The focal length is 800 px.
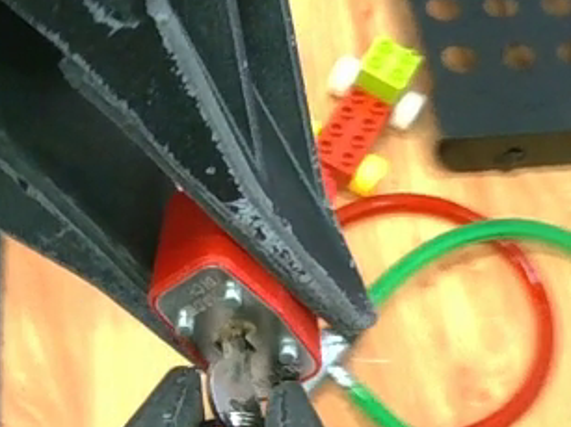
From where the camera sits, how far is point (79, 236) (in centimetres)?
13.4

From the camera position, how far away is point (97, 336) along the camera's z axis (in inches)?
17.57

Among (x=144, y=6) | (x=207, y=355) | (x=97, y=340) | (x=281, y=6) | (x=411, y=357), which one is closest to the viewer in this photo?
(x=144, y=6)

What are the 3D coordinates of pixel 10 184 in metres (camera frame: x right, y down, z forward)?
(-0.044, -0.004, 0.126)

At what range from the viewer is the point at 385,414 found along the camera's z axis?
43.3cm

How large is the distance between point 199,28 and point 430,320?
37.7 cm

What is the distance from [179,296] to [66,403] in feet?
1.052

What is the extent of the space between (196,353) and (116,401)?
31.2 cm

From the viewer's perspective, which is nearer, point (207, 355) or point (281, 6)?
point (207, 355)

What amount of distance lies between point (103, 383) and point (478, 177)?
0.289 meters

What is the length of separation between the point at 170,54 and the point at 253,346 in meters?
0.051

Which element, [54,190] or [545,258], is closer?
[54,190]

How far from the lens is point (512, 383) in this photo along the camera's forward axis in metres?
0.481

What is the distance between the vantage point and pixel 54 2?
108mm

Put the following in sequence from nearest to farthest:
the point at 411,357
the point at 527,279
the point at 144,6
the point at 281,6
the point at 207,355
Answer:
1. the point at 144,6
2. the point at 207,355
3. the point at 281,6
4. the point at 411,357
5. the point at 527,279

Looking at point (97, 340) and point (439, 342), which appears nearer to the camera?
point (97, 340)

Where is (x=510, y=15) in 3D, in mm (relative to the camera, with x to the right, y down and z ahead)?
(156, -136, 574)

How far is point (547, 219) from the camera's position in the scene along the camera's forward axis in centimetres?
54.9

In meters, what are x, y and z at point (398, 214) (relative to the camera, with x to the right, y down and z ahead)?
(0.074, 0.002, 0.527)

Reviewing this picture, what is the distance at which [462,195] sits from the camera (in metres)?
0.545

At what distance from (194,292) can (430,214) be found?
0.415 meters

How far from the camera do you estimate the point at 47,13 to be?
109mm

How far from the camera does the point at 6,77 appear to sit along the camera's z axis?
13.4 centimetres
